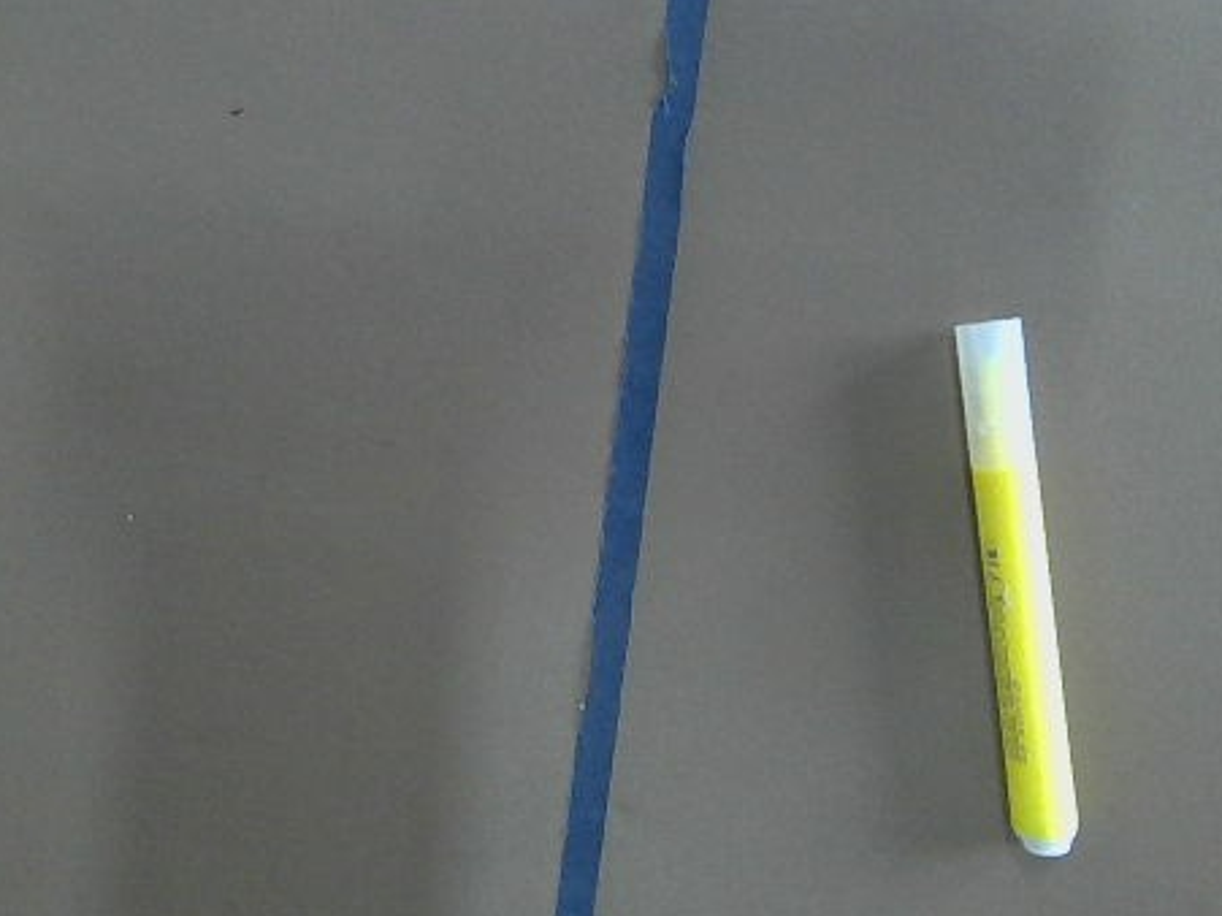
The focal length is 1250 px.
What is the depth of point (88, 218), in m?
0.318
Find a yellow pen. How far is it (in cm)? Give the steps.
Location: (990, 348)
Edge pixels: (987, 324), (1047, 854)
Span in pixels = √((1047 − 987)² + (854 − 324)²) = 533 px
Actual span ≈ 13.4 cm
Depth = focal length × actual span / span in pixels = 1250 × 13.4 / 533 = 31.4 cm
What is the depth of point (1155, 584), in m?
0.316
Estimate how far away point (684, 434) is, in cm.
31.7
